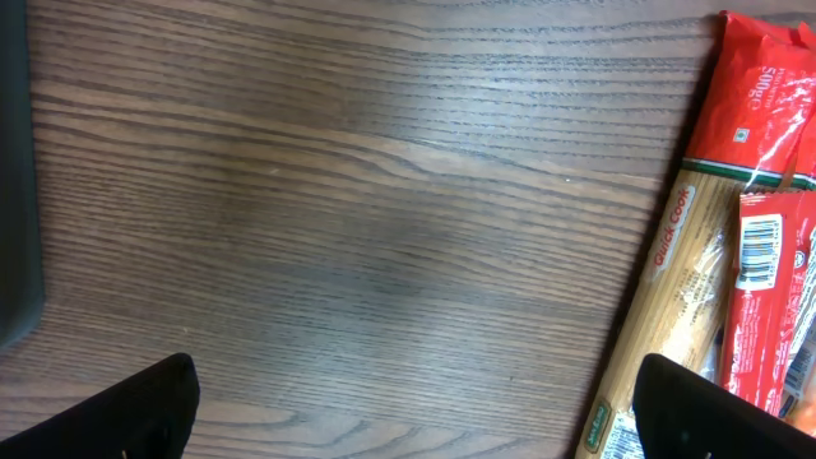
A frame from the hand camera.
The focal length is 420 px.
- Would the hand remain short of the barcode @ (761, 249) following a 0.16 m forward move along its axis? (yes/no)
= no
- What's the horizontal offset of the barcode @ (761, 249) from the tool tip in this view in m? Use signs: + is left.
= -0.150
